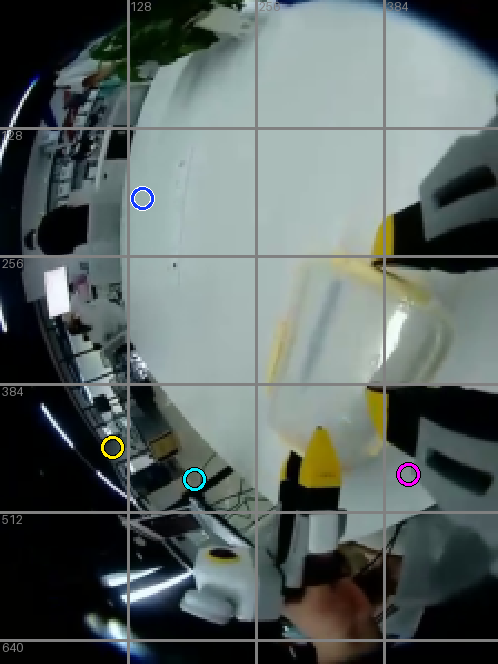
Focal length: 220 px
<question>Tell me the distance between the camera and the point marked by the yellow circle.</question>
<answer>398.0 centimeters</answer>
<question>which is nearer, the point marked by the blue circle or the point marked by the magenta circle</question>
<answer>the point marked by the magenta circle</answer>
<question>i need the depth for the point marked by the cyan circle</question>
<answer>413.2 centimeters</answer>
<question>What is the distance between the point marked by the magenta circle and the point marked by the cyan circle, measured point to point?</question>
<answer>550.4 centimeters</answer>
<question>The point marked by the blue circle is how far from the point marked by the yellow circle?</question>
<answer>603.5 centimeters</answer>
